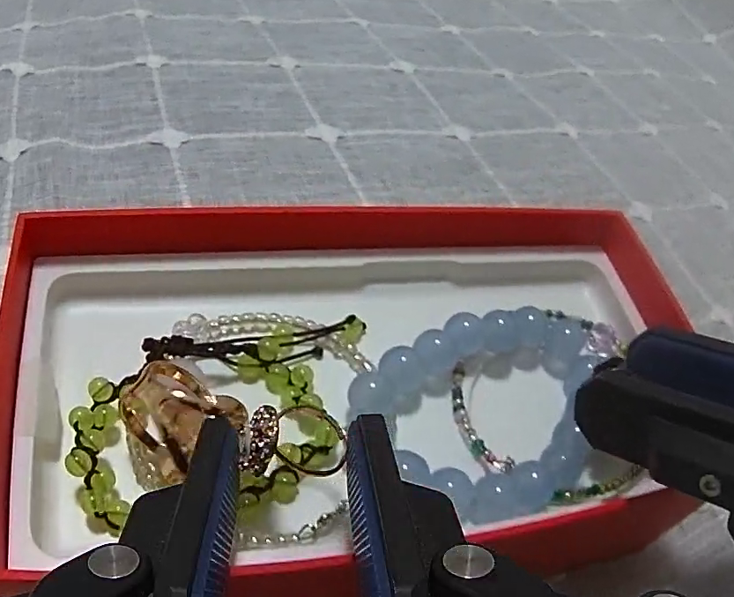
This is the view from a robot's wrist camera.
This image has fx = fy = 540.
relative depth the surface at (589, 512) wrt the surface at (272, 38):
-23 cm
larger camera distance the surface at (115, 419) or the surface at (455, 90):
the surface at (455, 90)
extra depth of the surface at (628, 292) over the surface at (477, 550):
11 cm
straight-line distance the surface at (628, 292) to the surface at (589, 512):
9 cm
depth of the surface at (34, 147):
24 cm
